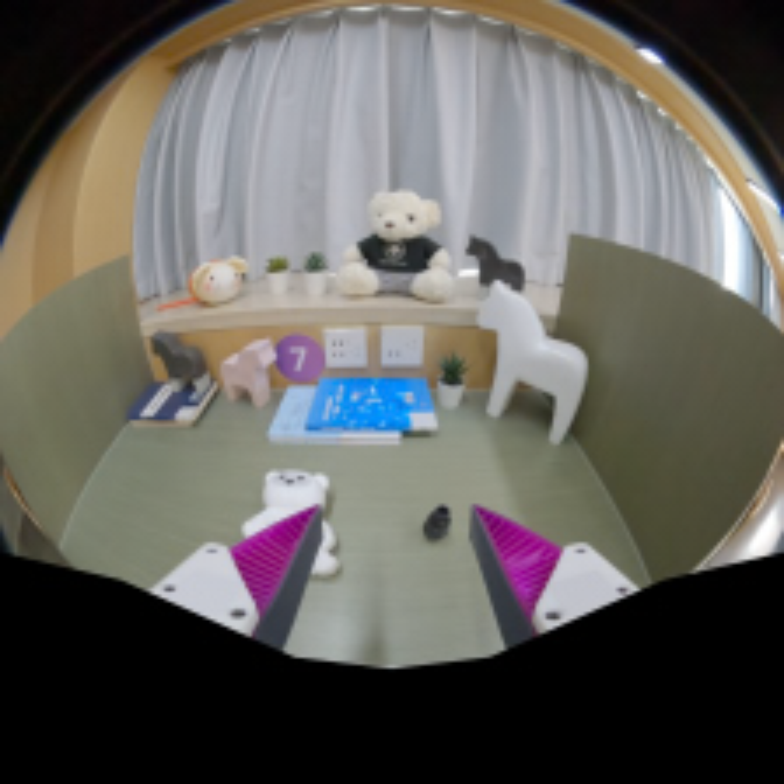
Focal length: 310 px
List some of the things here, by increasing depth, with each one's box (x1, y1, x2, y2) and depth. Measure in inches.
small black object: [424, 504, 452, 539]; 13.9 in
white teddy bear: [242, 469, 340, 578]; 14.3 in
white horse figurine: [476, 280, 588, 444]; 19.9 in
blue book: [270, 385, 399, 444]; 21.8 in
small black object: [150, 332, 206, 385]; 22.4 in
dark blue book: [126, 382, 217, 427]; 22.4 in
blue book: [308, 378, 438, 430]; 23.3 in
plush toy: [158, 256, 248, 312]; 23.6 in
plush toy: [336, 189, 455, 304]; 24.0 in
small potted plant: [438, 354, 469, 410]; 24.1 in
dark gray horse figurine: [466, 234, 525, 290]; 24.3 in
white power socket: [382, 326, 424, 368]; 24.8 in
white power socket: [322, 329, 368, 368]; 24.9 in
small potted plant: [304, 252, 329, 298]; 25.4 in
purple round sign: [276, 336, 326, 382]; 25.5 in
small potted plant: [266, 256, 290, 294]; 26.2 in

